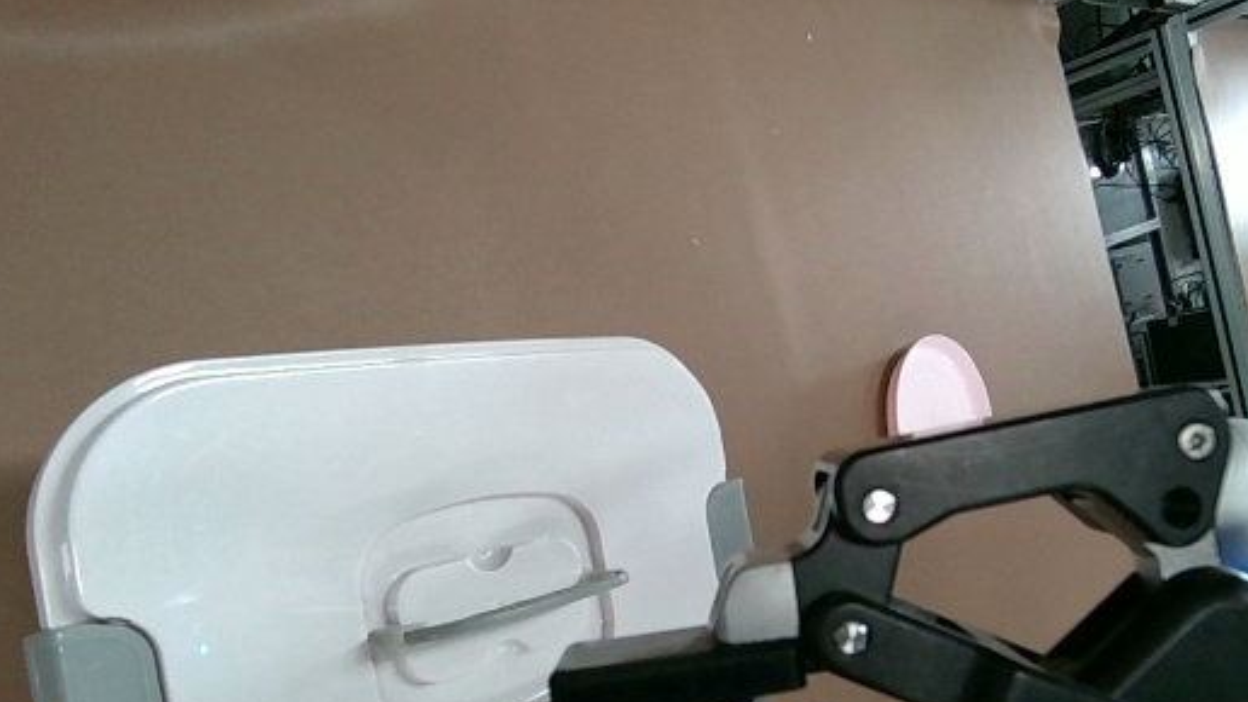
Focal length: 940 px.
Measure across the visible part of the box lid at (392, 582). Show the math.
Real span: about 33.2 cm
Edges: (27, 664), (742, 505)
Span in pixels = sqrt((742 - 27)^2 + (664 - 505)^2) = 732 px
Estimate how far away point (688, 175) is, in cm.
76.1
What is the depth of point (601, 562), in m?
0.469
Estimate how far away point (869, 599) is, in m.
0.142
